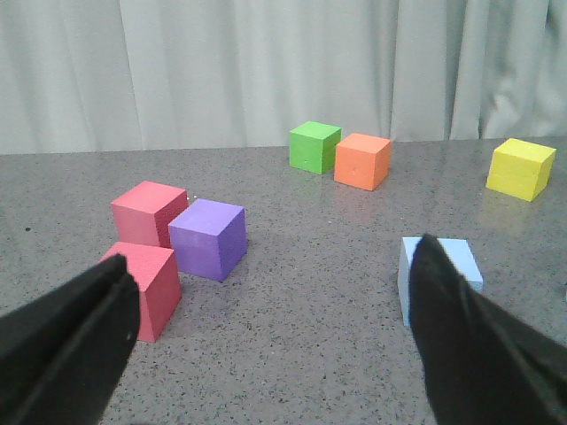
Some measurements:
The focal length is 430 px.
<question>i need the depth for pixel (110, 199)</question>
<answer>62.9 centimeters</answer>
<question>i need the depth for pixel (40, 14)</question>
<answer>68.5 centimeters</answer>
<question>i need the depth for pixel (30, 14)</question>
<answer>68.5 centimeters</answer>
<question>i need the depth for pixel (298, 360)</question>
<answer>37.3 centimeters</answer>
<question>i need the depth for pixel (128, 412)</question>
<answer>33.6 centimeters</answer>
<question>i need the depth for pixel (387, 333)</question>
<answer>39.8 centimeters</answer>
